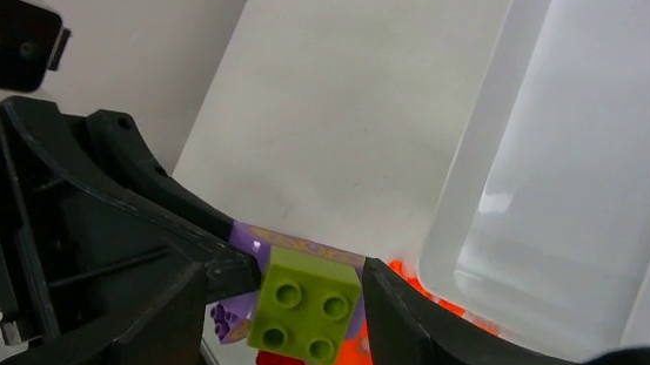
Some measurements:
Need to move the gripper away from the printed purple brick at (255, 241) — which way sideways should it go? right
Please determine whether the lime green square plastic brick at (310, 293) exceeds 2.7 centimeters in straight-line distance from the gripper's fingertips. Write 1 for yes and 0 for no. 0
Does pushing the gripper 5 centimeters ahead make its fingertips undershoot the printed purple brick at (255, 241)? Write 1 for yes and 0 for no. 0
